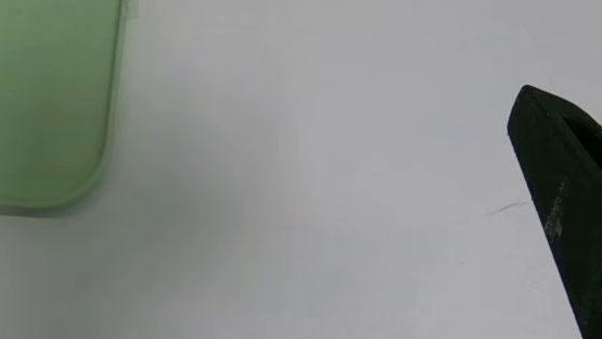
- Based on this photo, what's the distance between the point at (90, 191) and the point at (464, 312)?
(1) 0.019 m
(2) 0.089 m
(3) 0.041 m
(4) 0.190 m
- (4) 0.190 m
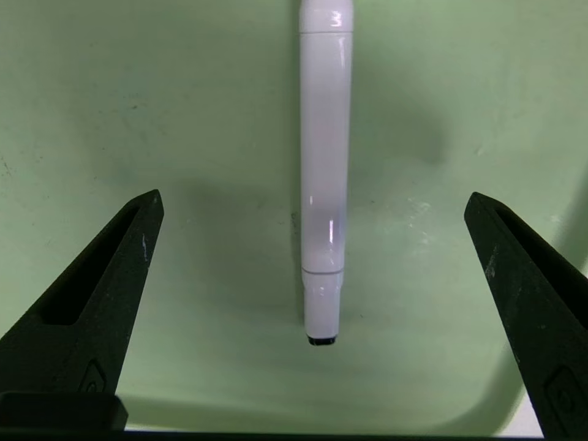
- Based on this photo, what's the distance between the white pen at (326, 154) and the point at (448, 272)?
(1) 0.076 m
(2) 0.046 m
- (1) 0.076 m
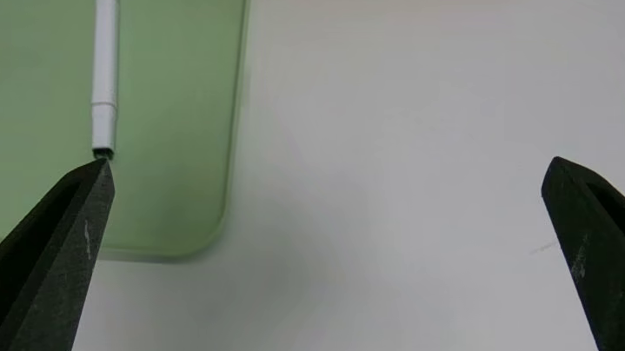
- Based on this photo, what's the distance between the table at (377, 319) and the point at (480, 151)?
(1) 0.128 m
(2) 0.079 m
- (1) 0.128 m
